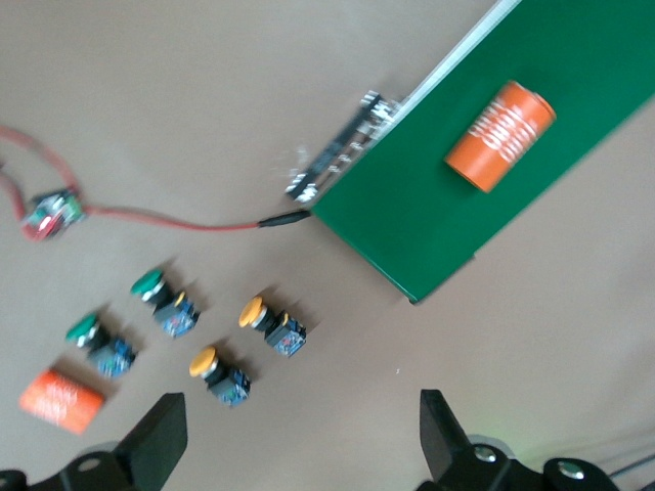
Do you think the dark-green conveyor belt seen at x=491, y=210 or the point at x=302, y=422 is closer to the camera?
The dark-green conveyor belt seen at x=491, y=210.
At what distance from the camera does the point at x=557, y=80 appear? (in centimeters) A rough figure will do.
~33 centimetres.
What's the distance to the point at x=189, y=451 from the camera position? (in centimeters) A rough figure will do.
~58 centimetres.
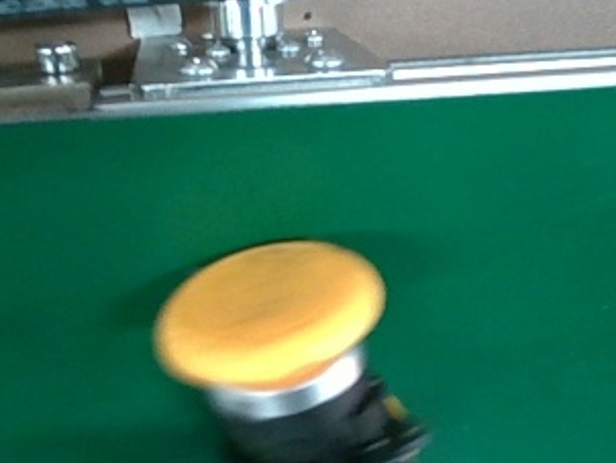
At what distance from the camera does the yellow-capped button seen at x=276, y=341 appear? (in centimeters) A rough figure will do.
~14 centimetres.
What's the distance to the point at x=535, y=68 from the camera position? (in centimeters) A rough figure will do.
~16 centimetres.
